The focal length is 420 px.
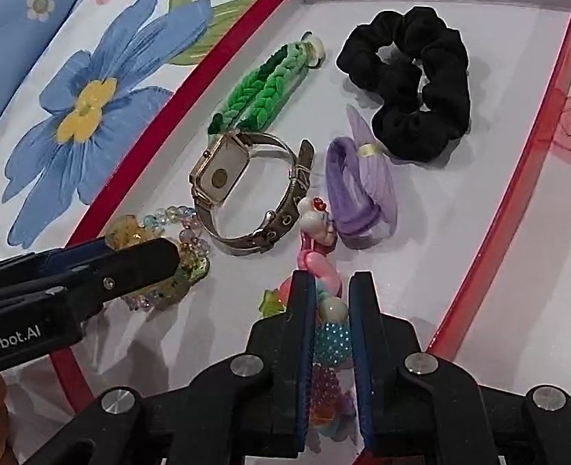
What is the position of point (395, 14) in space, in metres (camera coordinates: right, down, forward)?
(0.054, -0.109, 0.186)

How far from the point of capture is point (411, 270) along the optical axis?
0.473 ft

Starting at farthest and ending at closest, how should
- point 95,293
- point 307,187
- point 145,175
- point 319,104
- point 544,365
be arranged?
1. point 145,175
2. point 319,104
3. point 307,187
4. point 95,293
5. point 544,365

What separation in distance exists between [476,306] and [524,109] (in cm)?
8.5

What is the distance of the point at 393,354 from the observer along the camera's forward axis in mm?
83

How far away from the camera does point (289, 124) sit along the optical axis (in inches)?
8.61

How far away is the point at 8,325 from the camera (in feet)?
0.372

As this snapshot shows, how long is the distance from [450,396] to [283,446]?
0.102 ft

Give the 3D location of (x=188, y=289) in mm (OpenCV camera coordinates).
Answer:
(-47, 28, 201)

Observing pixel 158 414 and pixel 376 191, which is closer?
pixel 158 414

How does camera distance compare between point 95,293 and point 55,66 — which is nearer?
point 95,293

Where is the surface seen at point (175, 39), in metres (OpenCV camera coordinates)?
(-0.095, -0.157, 0.315)

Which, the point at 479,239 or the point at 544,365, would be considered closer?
the point at 544,365

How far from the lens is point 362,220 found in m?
0.149

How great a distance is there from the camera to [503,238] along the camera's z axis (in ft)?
0.378

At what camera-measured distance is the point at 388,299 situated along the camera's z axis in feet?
0.473

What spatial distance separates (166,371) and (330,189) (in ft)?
0.370

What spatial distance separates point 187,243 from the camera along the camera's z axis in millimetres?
208

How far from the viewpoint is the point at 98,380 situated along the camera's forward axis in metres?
0.204

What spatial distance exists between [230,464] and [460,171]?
0.133 meters

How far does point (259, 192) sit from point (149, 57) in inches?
8.08

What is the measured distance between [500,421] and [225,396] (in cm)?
5.1

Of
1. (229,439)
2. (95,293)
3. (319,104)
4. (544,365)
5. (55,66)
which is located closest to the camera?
(229,439)
